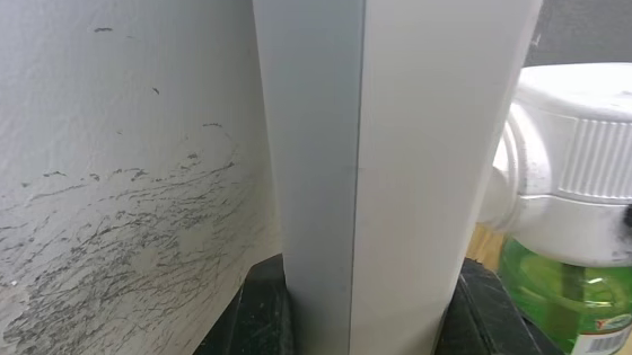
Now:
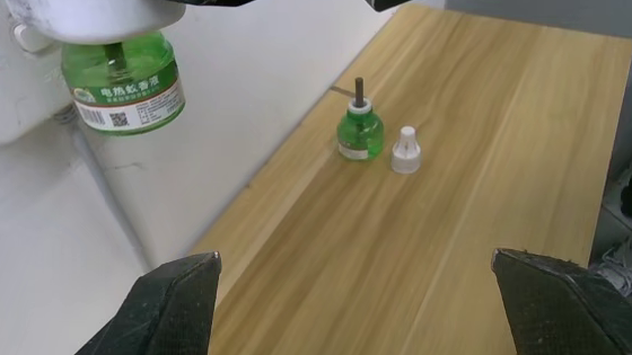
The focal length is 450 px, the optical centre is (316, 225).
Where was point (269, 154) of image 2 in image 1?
hidden
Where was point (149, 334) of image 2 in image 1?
on the gripper
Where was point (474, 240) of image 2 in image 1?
out of view
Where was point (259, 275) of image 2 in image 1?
out of view
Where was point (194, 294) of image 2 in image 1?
on the gripper
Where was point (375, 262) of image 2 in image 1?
out of view
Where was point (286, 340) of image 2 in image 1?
out of view
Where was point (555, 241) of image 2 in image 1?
out of view
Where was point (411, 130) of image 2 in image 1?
out of view
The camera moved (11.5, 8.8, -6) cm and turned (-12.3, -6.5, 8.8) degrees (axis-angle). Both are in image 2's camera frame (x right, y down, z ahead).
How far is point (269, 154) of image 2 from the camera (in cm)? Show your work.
Same point in image 1: hidden, so can't triangulate
Depth ≈ 44.7 cm
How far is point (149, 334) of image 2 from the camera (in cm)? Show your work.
Same point in image 1: it moves with the camera, so can't triangulate
Depth ≈ 6.6 cm
